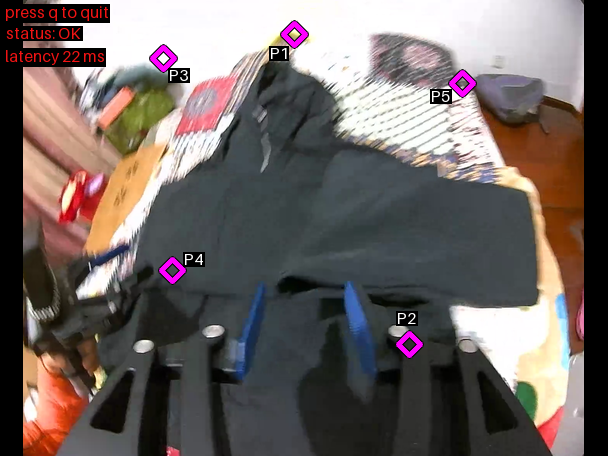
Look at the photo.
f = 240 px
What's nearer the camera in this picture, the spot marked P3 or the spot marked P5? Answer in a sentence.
Of the spot marked P3 and the spot marked P5, nearest the camera position is the spot marked P5.
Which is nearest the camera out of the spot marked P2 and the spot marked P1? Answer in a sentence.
When the spot marked P2 and the spot marked P1 are compared by distance to the camera, the closer is the spot marked P2.
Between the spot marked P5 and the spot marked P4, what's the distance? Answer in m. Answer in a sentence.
Going straight from the spot marked P5 to the spot marked P4 covers 0.704 m.
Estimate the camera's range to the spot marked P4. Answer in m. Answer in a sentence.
Looking through the camera, the spot marked P4 is about 0.318 m away.
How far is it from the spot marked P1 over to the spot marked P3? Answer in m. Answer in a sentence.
The 3D distance between the spot marked P1 and the spot marked P3 comes to 0.930 m.
